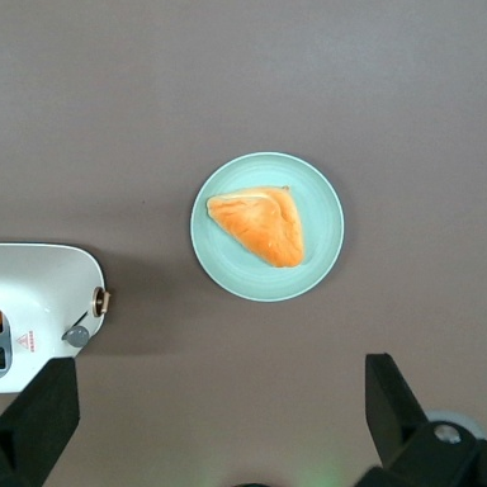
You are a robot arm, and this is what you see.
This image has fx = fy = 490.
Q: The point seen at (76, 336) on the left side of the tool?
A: Yep
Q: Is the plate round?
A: Yes, the plate is round.
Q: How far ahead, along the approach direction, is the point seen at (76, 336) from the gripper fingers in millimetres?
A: 361
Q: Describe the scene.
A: A golden-brown, roughly triangular pastry sits on a round, light green plate on a plain grey-brown surface. Part of a white appliance with a grey knob and a red warning label shows at the left edge. Two dark gripper fingers reach in from the bottom corners.
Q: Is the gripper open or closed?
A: It is open.
